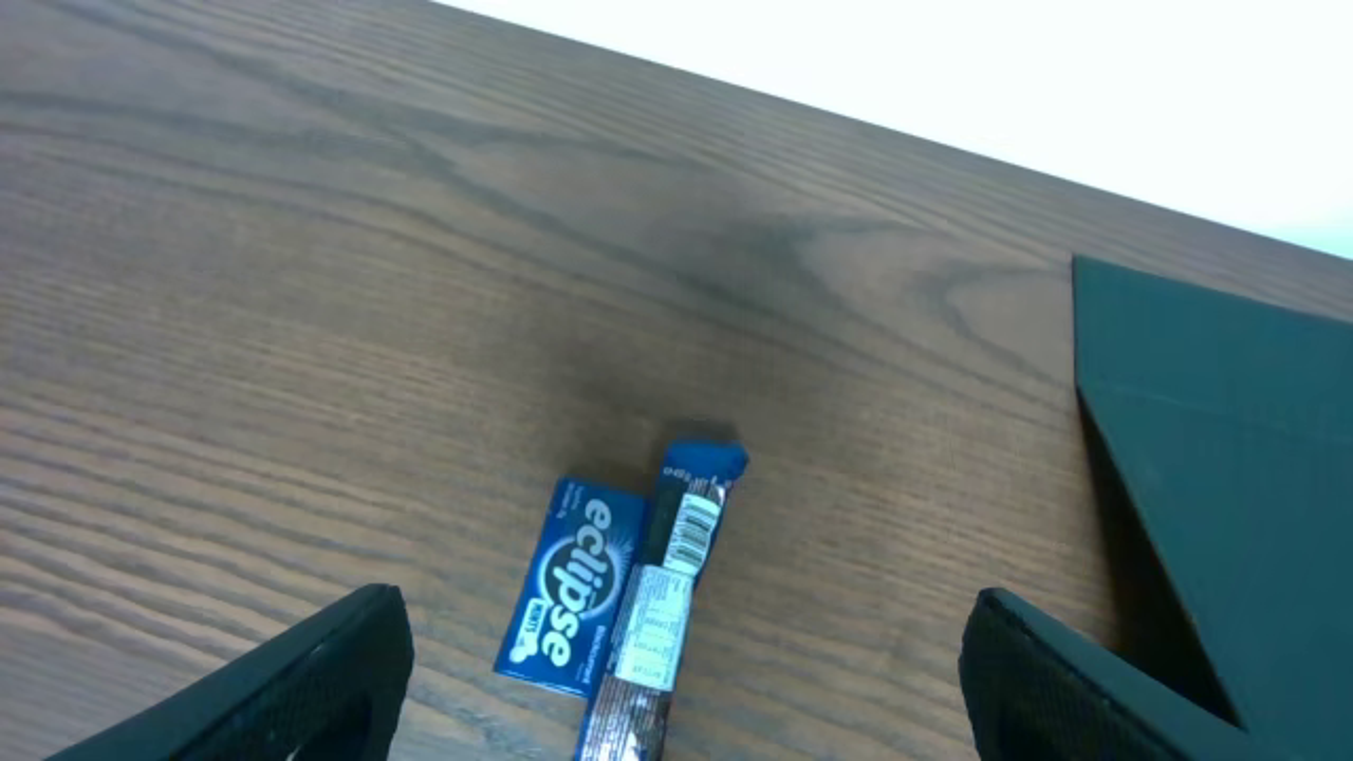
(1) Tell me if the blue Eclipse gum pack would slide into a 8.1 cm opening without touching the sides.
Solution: yes
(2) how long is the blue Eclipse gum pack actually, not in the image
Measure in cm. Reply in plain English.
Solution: From one end to the other, the blue Eclipse gum pack is roughly 7.5 cm.
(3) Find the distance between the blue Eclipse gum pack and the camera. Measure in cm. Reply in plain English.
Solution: The distance from the camera to the blue Eclipse gum pack is 25.0 cm.
